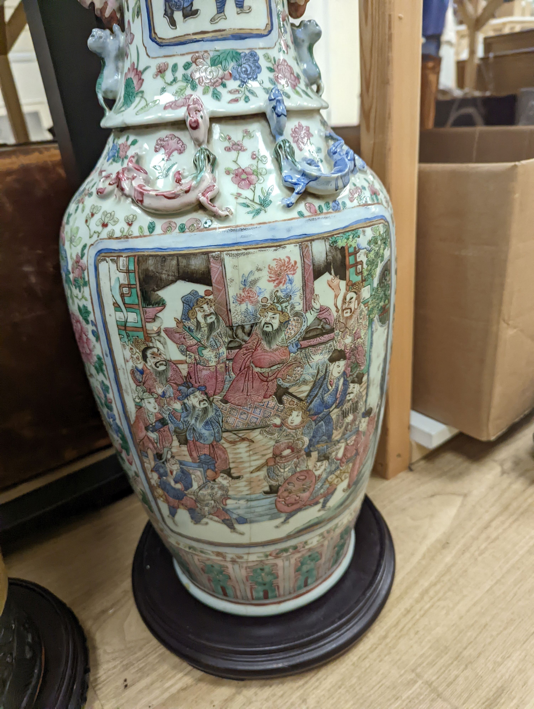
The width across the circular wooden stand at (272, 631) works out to 27.0 cm.
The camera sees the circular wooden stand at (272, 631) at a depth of 79.2 cm.
